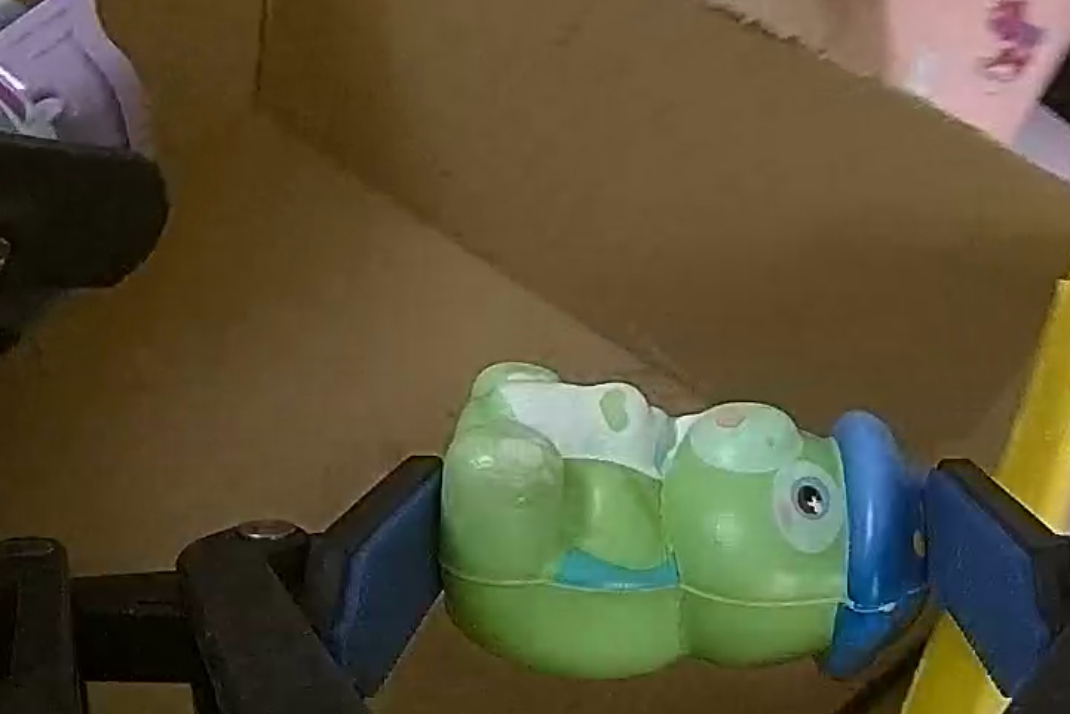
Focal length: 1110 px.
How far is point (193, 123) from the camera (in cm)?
30.5
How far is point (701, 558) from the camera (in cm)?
13.2
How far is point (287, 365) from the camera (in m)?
0.272
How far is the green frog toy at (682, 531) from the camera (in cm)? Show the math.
Real size ≈ 3.3 cm
Opposite edges: (663, 665), (700, 413)
Size in pixels = √((700 − 663)² + (665 − 413)²) = 255 px
Depth = focal length × real size / size in pixels = 1110 × 3.3 / 255 = 14.4 cm
